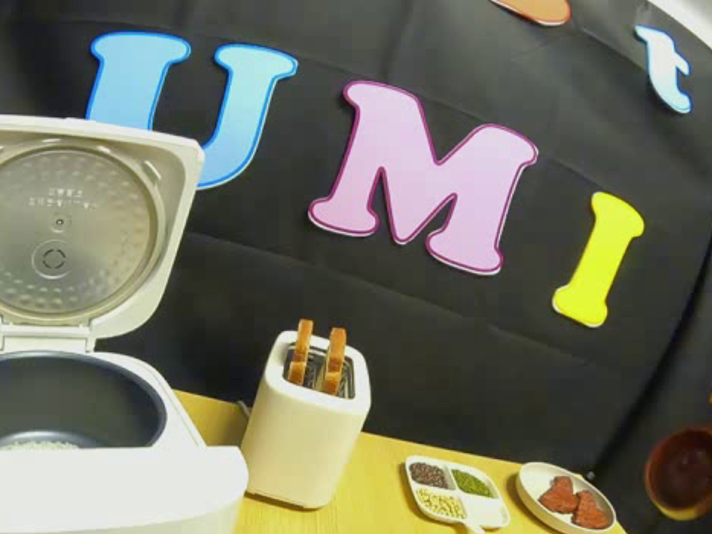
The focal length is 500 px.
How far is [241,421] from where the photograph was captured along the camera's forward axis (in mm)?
677

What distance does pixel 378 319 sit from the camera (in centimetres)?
81.6

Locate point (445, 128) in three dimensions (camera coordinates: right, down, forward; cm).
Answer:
(16.2, -27.3, 80.3)

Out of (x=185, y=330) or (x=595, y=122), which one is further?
(x=595, y=122)

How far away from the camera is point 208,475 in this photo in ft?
0.802

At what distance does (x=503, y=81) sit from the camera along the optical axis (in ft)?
2.675

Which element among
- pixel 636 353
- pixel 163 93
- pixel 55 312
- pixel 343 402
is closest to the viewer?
pixel 55 312

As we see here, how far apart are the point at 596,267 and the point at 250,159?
0.666 metres

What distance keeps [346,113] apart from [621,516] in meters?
0.990

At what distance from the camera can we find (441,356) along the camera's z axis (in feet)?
2.777

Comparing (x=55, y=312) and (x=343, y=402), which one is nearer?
(x=55, y=312)

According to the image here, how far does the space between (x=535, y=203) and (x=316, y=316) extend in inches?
18.11

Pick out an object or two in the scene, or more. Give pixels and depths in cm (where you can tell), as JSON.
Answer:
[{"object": "white toaster", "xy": [304, 427], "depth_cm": 48.6}, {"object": "dark wooden spoon", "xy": [688, 467]}, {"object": "small divided dish", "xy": [455, 488], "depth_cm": 63.3}, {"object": "white rice cooker", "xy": [63, 516], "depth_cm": 17.6}]

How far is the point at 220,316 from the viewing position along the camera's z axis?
758mm

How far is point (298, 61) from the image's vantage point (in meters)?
0.745

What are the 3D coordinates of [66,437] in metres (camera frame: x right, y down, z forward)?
(-0.290, 0.185, 0.397)

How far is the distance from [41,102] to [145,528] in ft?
2.520

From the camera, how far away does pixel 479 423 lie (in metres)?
0.881
